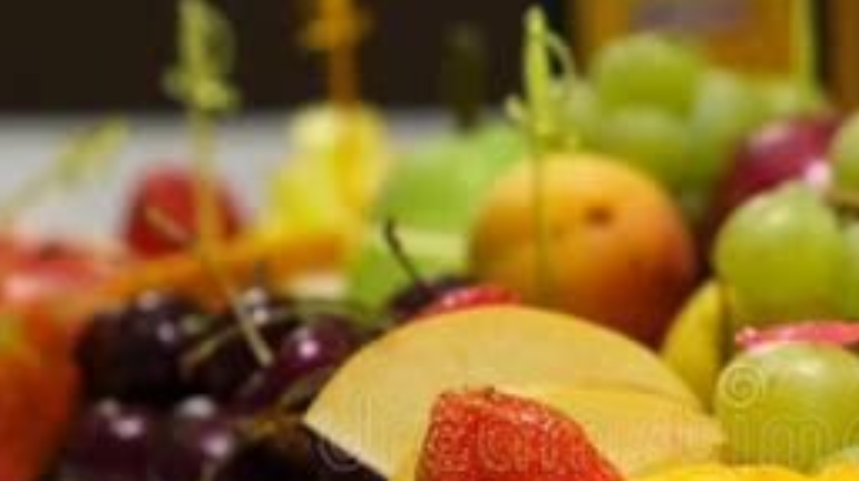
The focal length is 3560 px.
What distance separates the spot at pixel x=138, y=455 from the apple slice near x=472, y=359?
Options: 33.5 cm | 9.8 cm | 5.3 cm | 18.1 cm
-> 9.8 cm
Can you tell how far the apple slice near x=472, y=359 is from the camera?
Options: 104.6 cm | 64.3 cm
-> 64.3 cm
What's the camera's distance to the spot at pixel x=797, y=305?
Options: 104.4 cm | 70.0 cm
-> 70.0 cm
